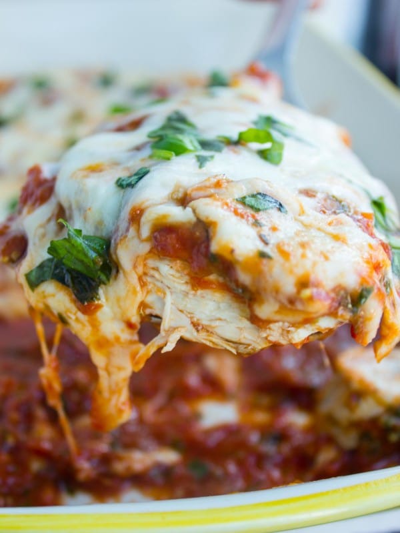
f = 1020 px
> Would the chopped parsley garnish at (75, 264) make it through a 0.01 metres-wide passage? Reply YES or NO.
NO
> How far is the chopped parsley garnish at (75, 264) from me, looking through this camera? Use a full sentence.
From the look of it, the chopped parsley garnish at (75, 264) is 0.274 metres from the camera.
